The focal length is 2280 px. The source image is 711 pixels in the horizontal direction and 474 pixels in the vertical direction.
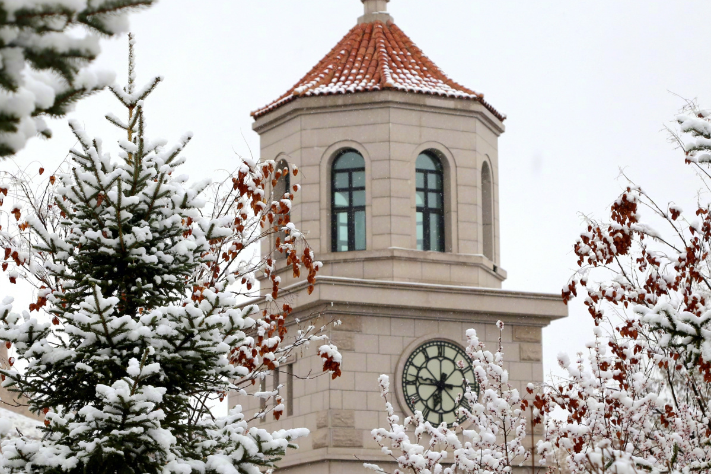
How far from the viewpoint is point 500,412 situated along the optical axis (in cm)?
2542

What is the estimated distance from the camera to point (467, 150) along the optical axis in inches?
1758

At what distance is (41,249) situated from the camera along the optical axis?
1962 centimetres

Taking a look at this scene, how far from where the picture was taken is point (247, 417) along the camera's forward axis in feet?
144

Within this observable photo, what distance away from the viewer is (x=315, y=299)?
40319 mm

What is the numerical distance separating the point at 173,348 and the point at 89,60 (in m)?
11.5

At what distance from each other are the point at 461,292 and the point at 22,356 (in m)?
24.3

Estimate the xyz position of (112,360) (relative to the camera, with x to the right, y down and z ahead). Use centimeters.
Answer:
(-189, 96, 1774)

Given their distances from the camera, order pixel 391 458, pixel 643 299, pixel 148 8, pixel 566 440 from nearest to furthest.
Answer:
pixel 148 8
pixel 643 299
pixel 566 440
pixel 391 458

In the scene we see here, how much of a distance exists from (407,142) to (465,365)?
4.68 m

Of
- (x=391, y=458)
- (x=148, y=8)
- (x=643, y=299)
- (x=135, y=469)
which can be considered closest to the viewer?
(x=148, y=8)

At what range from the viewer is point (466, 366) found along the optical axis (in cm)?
4192

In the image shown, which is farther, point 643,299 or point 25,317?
point 643,299

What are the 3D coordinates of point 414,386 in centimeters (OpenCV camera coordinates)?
(106, 270, 4125)

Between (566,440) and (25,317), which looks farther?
(566,440)

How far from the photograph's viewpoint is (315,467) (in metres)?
40.2

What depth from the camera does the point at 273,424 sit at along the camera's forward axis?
1701 inches

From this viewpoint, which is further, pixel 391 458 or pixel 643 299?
pixel 391 458

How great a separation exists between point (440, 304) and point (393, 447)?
19.5 ft

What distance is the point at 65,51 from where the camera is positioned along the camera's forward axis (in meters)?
6.32

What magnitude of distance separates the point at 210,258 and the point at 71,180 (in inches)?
65.6

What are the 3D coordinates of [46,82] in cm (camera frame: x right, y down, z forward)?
(-91, -45, 676)

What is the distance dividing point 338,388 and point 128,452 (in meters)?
23.5
